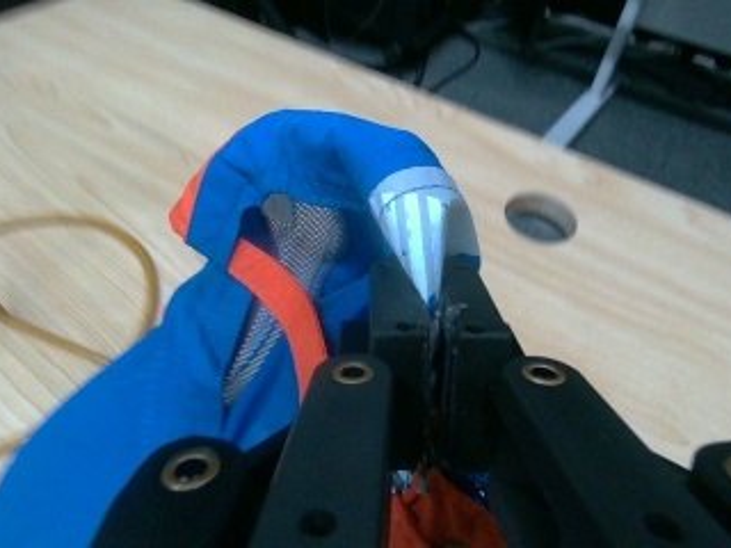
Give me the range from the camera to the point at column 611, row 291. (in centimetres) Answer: That's 30.0 centimetres.
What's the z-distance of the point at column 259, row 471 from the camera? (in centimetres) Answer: Looks like 6.0 centimetres.
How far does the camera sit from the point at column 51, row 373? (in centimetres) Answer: Looks like 25.3 centimetres.
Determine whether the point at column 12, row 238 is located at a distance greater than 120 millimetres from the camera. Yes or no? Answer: Yes
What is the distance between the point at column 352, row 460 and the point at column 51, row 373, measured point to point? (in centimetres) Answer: Around 25.6 centimetres.
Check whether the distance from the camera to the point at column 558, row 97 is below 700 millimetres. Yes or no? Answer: No
